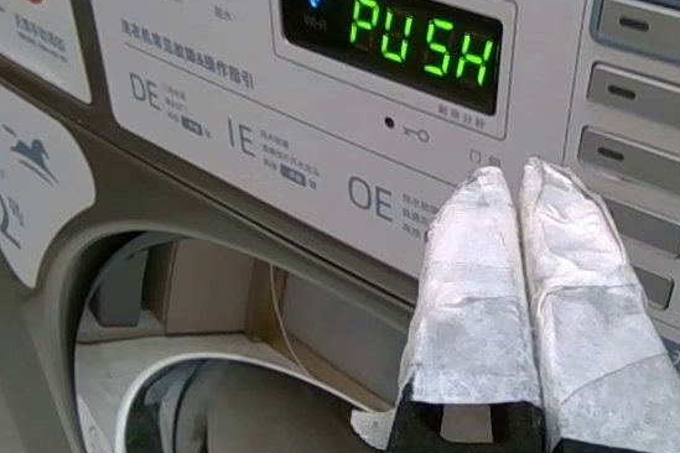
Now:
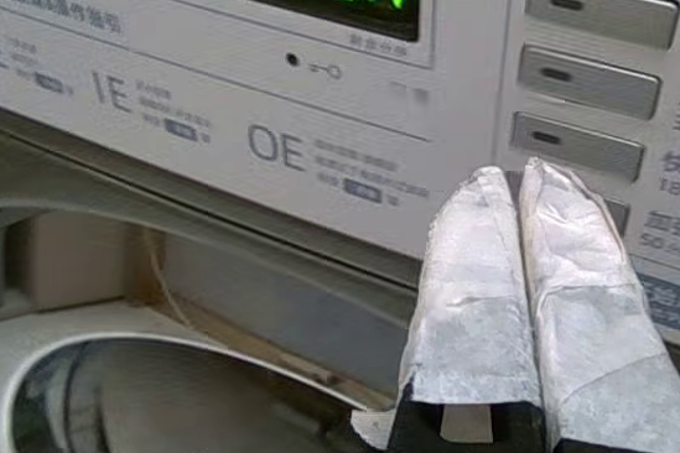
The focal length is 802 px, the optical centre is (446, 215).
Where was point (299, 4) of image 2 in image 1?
[399, 75]
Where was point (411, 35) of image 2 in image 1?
[490, 109]
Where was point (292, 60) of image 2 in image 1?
[390, 123]
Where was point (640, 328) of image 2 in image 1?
on the gripper
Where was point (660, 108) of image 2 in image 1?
out of view
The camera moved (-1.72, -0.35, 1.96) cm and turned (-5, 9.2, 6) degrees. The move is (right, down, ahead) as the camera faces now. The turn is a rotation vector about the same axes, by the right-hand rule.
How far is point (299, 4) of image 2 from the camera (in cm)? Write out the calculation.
Match in image 1: (399, 75)
Lens distortion: small
With the camera's turn undone = (399, 75) rotated by (5, -9.2, -6) degrees = (246, 10)
Disparity in x = 246 - 299 = -53 px
Pixels from centre = 246 - 446 = -200 px
Depth = (focal length · move right - pixels from centre · move ahead) / disparity = (802 · (-1.72) - (-200) · 1.96) / (-53) = (-1379.44 - (-392)) / (-53) = -987.44 / (-53) = 18.6 cm
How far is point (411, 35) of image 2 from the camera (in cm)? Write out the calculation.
Match in image 1: (490, 109)
Lens distortion: small
With the camera's turn undone = (490, 109) rotated by (5, -9.2, -6) degrees = (345, 39)
Disparity in x = 345 - 411 = -66 px
Pixels from centre = 345 - 446 = -101 px
Depth = (focal length · move right - pixels from centre · move ahead) / disparity = (802 · (-1.72) - (-101) · 1.96) / (-66) = (-1379.44 - (-197.96)) / (-66) = -1181.48 / (-66) = 17.9 cm
